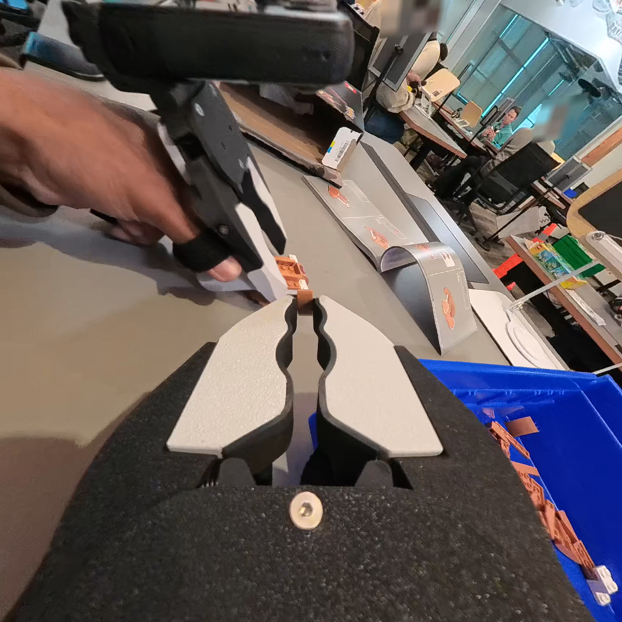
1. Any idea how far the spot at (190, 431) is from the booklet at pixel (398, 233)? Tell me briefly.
~46 centimetres
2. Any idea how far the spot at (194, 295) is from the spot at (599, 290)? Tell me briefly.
~439 centimetres
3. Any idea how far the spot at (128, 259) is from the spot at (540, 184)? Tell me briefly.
~453 centimetres
